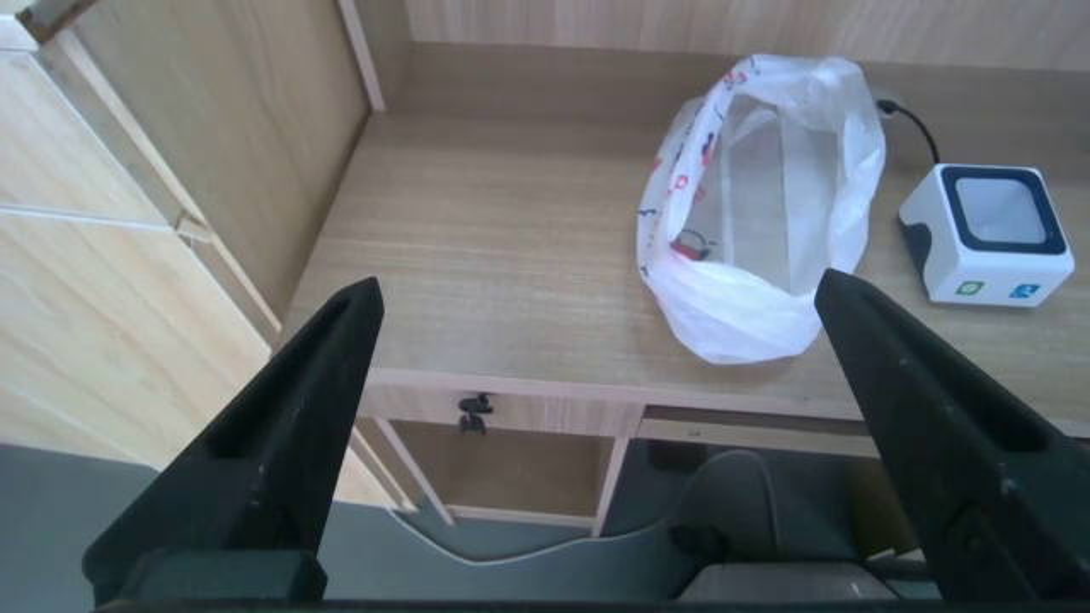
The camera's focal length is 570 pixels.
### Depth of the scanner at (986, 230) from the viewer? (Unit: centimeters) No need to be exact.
48 cm

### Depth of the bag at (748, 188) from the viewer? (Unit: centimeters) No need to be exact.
58 cm

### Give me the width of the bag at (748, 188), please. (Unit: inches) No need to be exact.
8 in

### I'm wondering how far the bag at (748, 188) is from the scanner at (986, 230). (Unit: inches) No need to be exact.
8 in

